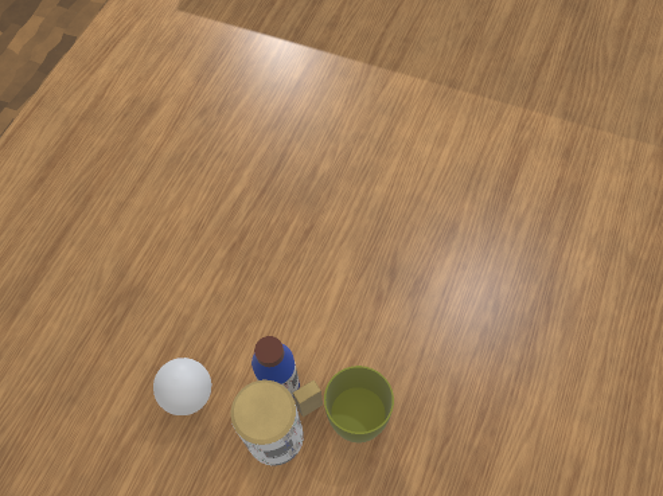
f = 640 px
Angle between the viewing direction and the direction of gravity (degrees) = 29
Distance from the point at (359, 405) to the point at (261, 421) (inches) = 6
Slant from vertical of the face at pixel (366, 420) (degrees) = 90
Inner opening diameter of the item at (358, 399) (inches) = 3
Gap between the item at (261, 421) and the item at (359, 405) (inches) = 1
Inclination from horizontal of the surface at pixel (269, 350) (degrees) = 0
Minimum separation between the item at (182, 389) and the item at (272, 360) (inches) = 2
